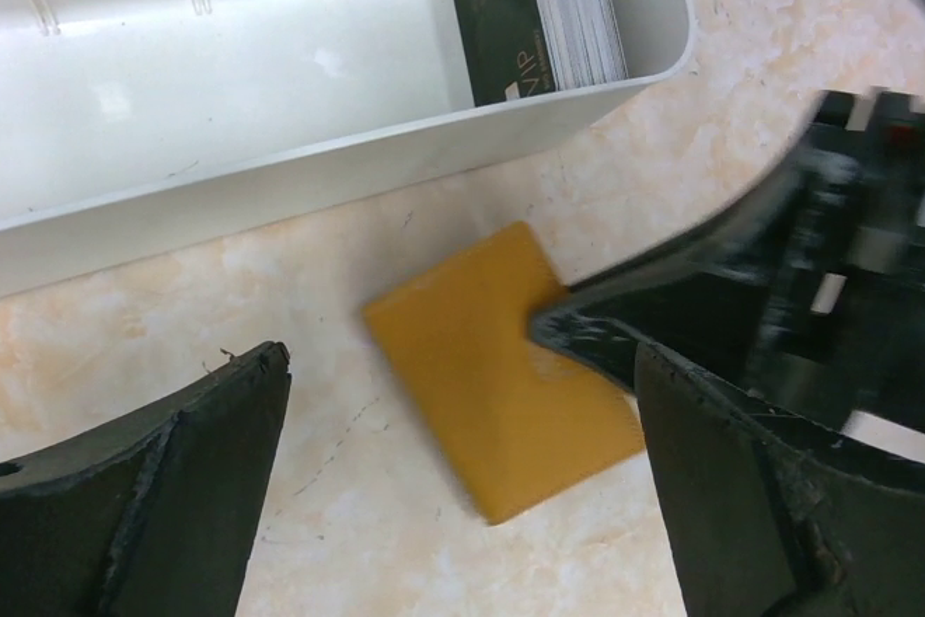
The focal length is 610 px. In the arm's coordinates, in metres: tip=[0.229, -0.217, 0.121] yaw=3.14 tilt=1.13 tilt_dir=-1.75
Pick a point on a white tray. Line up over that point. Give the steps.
White tray: pixel (129, 98)
Spot straight below the gripper: (368, 383)
Error right in the image ≈ -0.099 m
Error up in the image ≈ 0.106 m
Image right, in the arm's axes = (cos(yaw), sin(yaw)) = (cos(3.14), sin(3.14)) = (-1.000, 0.002)
Image up, in the arm's axes = (-sin(yaw), cos(yaw)) = (-0.002, -1.000)
Move = error right × image right + error up × image up = -0.099 × (-1.000, 0.002) + 0.106 × (-0.002, -1.000) = (0.099, -0.106) m
New position = tip + move = (0.229, -0.217) + (0.099, -0.106) = (0.328, -0.323) m
Distance to move = √(0.099² + (-0.106)²) = 0.145 m
Already lined up (within 0.02 m)? 0.145 ≥ 0.02, so no
